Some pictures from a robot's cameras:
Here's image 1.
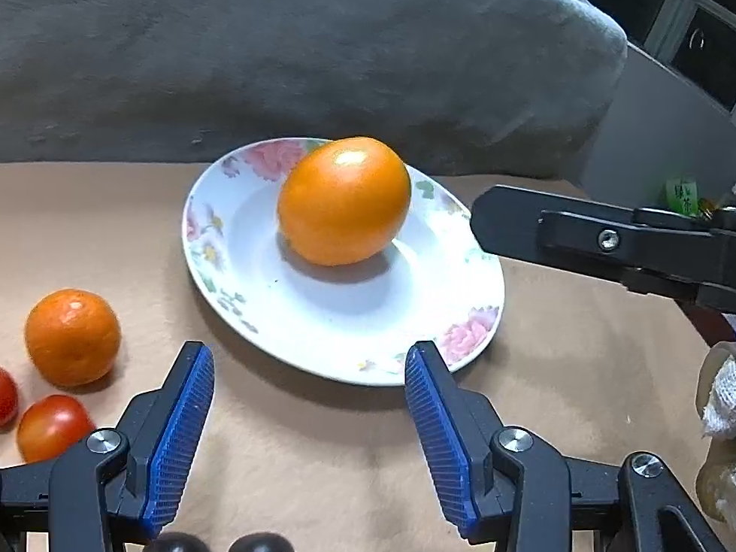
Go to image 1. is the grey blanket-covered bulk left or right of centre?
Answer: Left.
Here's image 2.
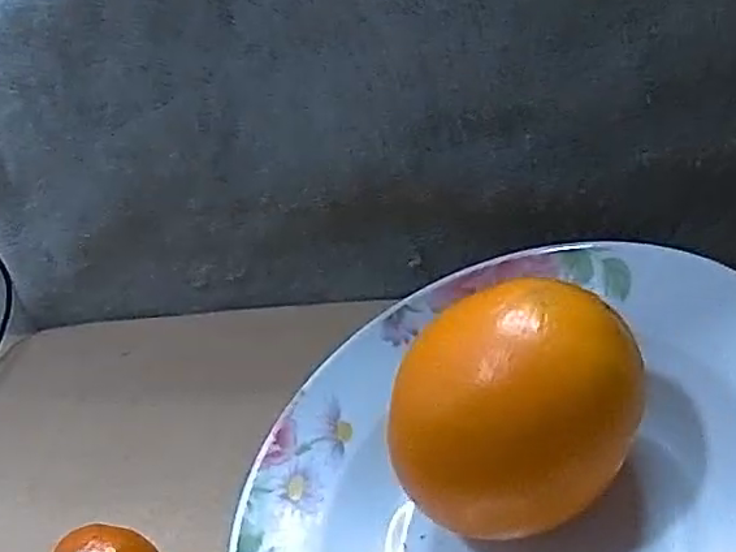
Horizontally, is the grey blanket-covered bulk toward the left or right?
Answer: Right.
